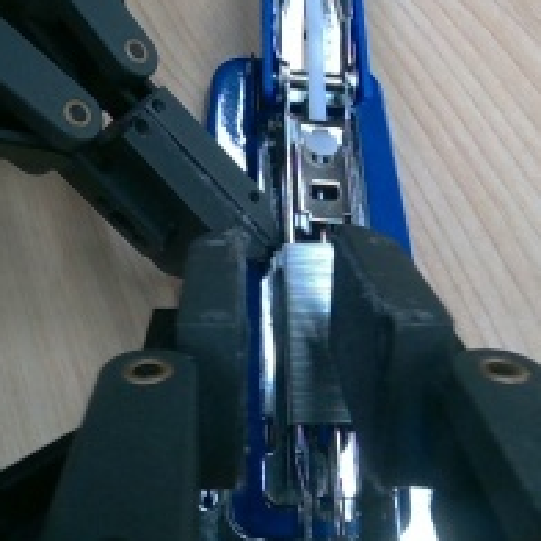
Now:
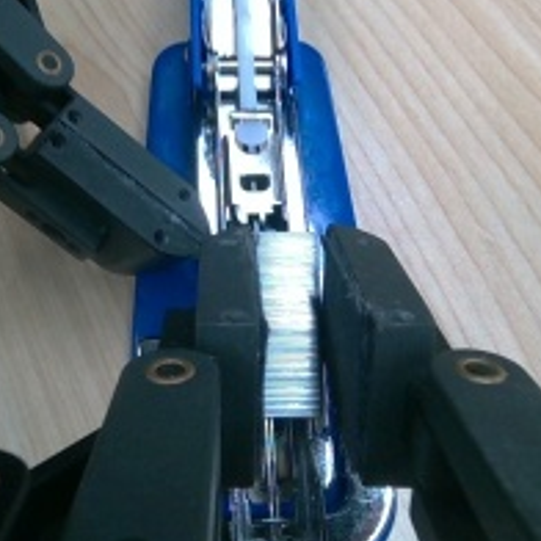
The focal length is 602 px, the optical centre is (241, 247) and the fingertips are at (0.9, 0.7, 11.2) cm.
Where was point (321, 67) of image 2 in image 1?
[378, 92]
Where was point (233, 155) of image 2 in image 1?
[301, 164]
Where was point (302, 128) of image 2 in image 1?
[363, 147]
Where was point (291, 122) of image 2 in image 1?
[356, 139]
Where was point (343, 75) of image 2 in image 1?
[395, 104]
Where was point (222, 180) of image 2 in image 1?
[290, 188]
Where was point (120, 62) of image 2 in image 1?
[176, 74]
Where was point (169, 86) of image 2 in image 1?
[228, 100]
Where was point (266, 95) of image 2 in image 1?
[332, 110]
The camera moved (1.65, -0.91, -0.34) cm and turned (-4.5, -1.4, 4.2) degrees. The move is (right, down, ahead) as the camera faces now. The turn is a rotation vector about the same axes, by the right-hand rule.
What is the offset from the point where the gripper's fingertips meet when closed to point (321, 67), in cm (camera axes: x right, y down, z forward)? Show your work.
In image 1: (378, 92)
Lens distortion: small
With the camera's turn undone = (378, 92) rotated by (4.5, 1.4, -4.2) degrees = (383, 29)
Parallax in x = 383 − 321 = 62 px
Pixels from centre = 383 − 241 = 142 px
Depth = (focal length × move right − pixels from centre × move ahead) / parallax = (602 × 1.65 − 142 × (-0.34)) / 62 = (993.3 − (-48.28)) / 62 = 1041.58 / 62 = 16.8 cm
Right of the camera = (x − centre x) × depth / focal length = (321 − 241) × 16.8 / 602 = 2.2 cm
Down from the camera = (y − centre y) × depth / focal length = (67 − 247) × 16.8 / 602 = -5.0 cm
From the fingertips = (right, down, depth) − fingertips = (2.2, -5.0, 16.8) − (0.9, 0.7, 11.2) = (1.3, -5.7, 5.6) cm
Between the fingers? no
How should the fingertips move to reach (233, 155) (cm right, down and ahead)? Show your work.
In image 1: (301, 164)
Lens distortion: small
With the camera's turn undone = (301, 164) rotated by (4.5, 1.4, -4.2) degrees = (309, 110)
Parallax in x = 309 − 233 = 76 px
Pixels from centre = 309 − 241 = 68 px
Depth = (focal length × move right − pixels from centre × move ahead) / parallax = (602 × 1.65 − 68 × (-0.34)) / 76 = (993.3 − (-23.12)) / 76 = 1016.42 / 76 = 13.4 cm
Right of the camera = (x − centre x) × depth / focal length = (233 − 241) × 13.4 / 602 = -0.2 cm
Down from the camera = (y − centre y) × depth / focal length = (155 − 247) × 13.4 / 602 = -2.0 cm
From the fingertips = (right, down, depth) − fingertips = (-0.2, -2.0, 13.4) − (0.9, 0.7, 11.2) = (-1.1, -2.7, 2.2) cm
Between the fingers? no
